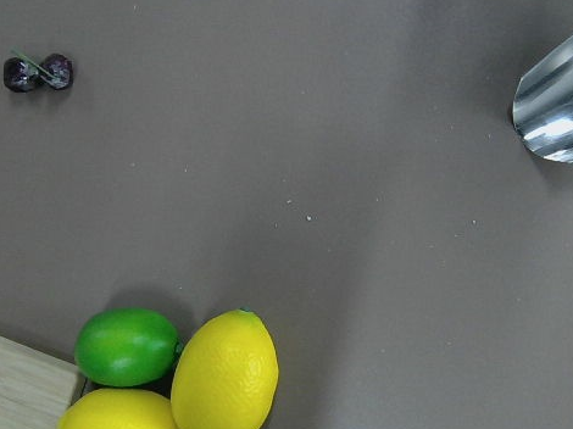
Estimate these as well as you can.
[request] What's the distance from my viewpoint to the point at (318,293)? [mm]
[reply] 409 millimeters
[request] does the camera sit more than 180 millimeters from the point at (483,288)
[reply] Yes
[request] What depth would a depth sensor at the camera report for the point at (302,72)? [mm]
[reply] 423 millimeters
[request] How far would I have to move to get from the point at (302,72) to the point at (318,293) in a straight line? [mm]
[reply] 165 millimeters
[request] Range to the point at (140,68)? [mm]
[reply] 445 millimeters
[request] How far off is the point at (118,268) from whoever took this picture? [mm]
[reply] 435 millimeters
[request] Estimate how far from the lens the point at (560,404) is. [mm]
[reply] 376 millimeters
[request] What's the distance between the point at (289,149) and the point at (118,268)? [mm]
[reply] 156 millimeters
